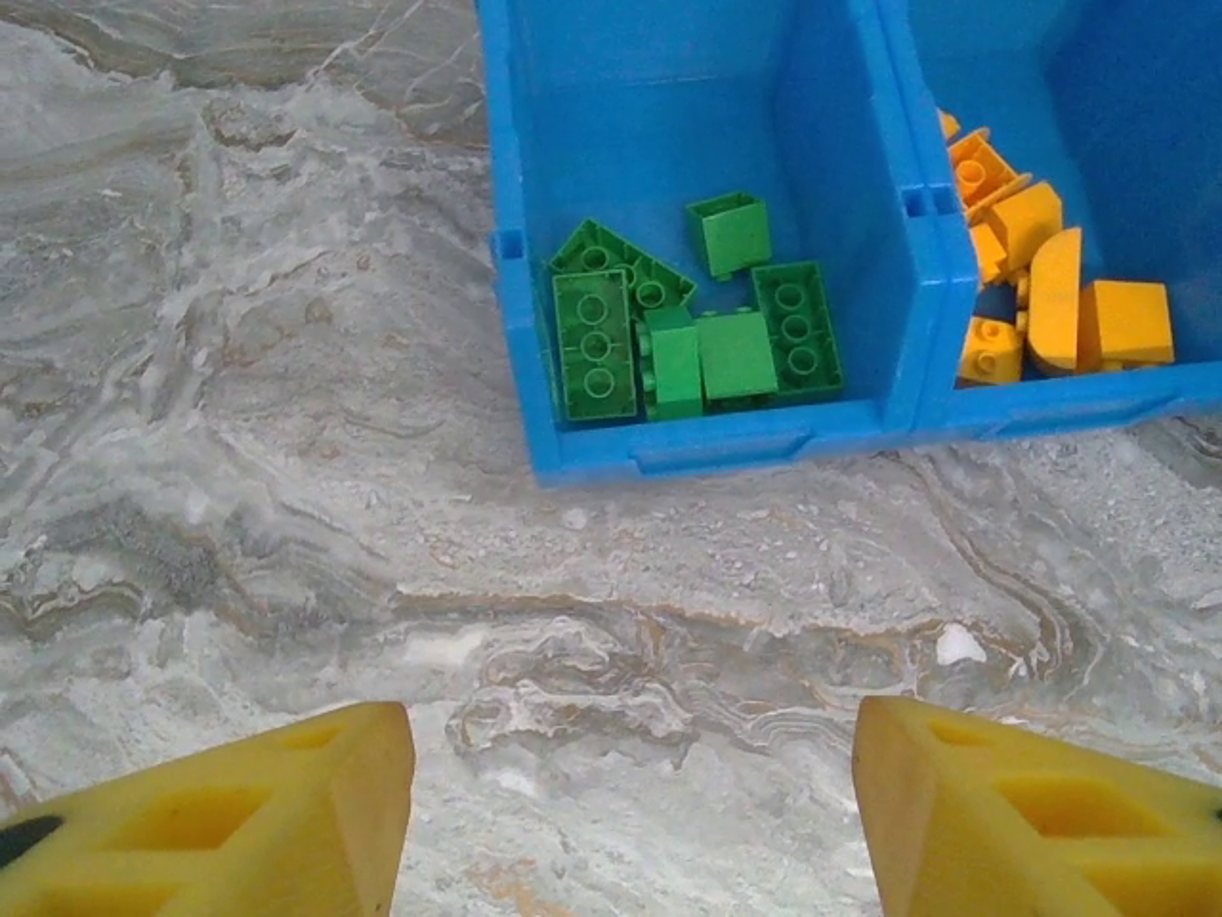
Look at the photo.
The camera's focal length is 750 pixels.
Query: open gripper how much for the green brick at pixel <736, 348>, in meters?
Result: Maybe 0.031 m.
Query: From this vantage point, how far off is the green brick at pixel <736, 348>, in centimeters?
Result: Roughly 32.8 cm.
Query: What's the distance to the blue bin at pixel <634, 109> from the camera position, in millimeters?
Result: 397 mm or so.
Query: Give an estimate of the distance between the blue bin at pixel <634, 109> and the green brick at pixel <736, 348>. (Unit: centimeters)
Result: The distance is about 16.0 cm.
